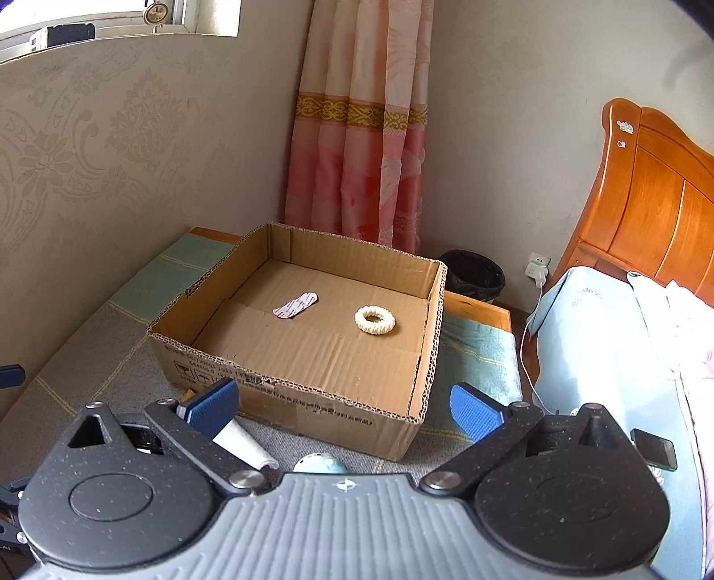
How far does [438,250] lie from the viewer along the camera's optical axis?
1.265 metres

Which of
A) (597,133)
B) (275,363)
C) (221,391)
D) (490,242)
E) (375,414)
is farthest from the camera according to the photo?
(490,242)

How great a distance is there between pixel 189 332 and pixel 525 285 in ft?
4.186

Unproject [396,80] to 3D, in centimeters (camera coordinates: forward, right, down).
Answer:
(66.1, 12.4, -54.5)

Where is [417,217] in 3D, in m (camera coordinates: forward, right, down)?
(1.029, 0.232, -0.288)

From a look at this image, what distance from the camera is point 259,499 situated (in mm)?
51

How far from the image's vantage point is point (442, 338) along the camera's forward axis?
16.07 inches

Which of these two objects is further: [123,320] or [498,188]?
[498,188]

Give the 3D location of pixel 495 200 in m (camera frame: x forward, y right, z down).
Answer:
(1.082, 0.546, -0.384)

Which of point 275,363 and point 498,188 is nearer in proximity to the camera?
point 275,363

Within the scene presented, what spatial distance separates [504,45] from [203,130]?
98.3 cm

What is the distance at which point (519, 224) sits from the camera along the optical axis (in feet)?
3.603

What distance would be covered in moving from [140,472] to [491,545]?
66mm

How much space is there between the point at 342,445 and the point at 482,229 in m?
1.105

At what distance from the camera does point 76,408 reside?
0.263 m

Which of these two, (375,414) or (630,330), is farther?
(630,330)

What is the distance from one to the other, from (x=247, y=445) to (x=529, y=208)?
3.936ft

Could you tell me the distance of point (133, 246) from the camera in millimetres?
433

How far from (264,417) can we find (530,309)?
1308 millimetres

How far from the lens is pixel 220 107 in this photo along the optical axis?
1.636 feet

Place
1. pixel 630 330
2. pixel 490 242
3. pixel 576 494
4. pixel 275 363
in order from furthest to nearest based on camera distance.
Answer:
pixel 490 242 → pixel 630 330 → pixel 275 363 → pixel 576 494

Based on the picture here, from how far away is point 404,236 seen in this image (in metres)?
1.022

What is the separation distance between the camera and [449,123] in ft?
3.208
